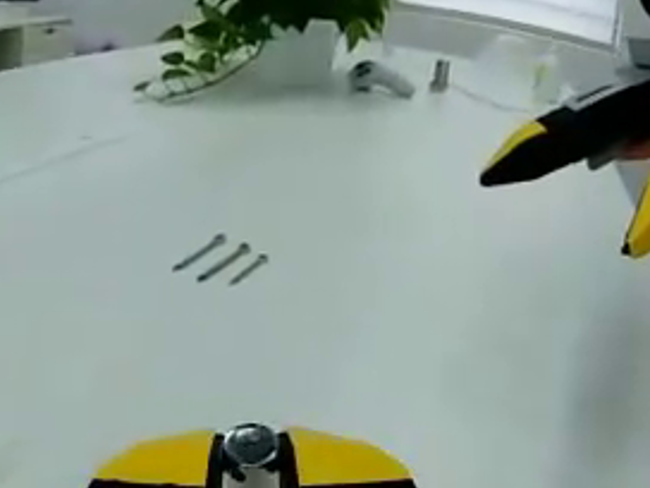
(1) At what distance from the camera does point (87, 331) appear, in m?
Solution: 0.242 meters from the camera.
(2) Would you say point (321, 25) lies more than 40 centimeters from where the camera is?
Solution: Yes
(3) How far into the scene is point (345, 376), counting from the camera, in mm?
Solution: Its depth is about 244 millimeters.
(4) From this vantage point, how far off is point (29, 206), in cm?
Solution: I'd say 35.5 centimeters.
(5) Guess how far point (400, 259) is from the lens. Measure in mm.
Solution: Roughly 354 millimeters from the viewpoint.
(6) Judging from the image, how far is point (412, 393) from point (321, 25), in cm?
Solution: They're about 68.2 centimeters apart.
